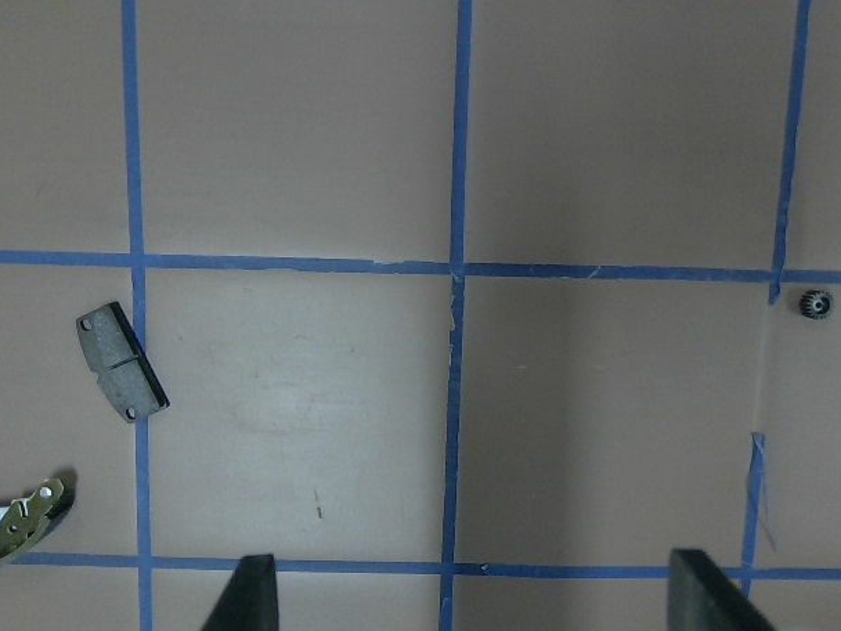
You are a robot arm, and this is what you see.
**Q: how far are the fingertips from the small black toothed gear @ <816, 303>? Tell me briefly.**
Around 44.0 centimetres to the small black toothed gear @ <816, 303>.

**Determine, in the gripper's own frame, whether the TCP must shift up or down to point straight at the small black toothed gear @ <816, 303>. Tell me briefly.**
Move the gripper up.

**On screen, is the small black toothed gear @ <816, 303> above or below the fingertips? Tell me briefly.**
The small black toothed gear @ <816, 303> appears above the fingertips in the picture.

